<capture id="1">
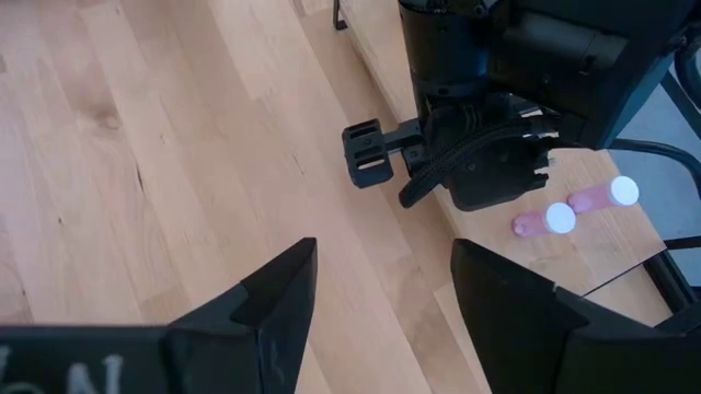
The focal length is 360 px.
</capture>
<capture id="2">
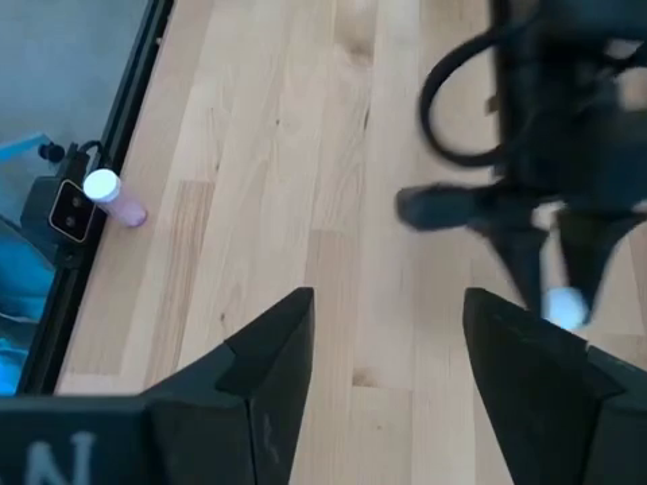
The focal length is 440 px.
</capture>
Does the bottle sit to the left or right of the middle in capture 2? left
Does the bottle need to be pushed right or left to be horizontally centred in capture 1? left
